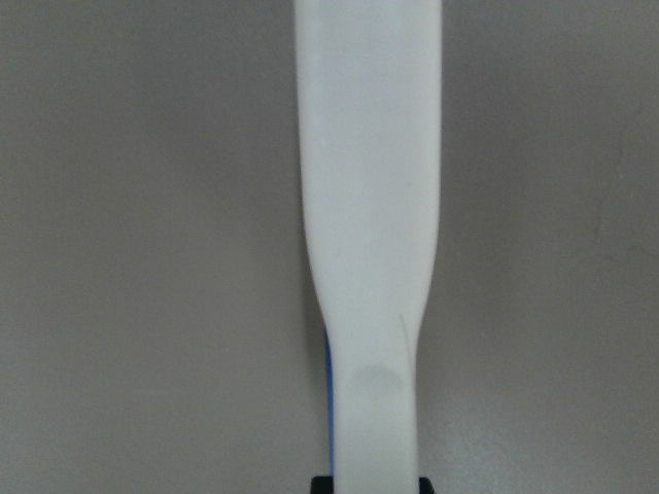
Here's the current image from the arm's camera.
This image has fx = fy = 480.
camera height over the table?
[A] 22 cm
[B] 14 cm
[A] 22 cm
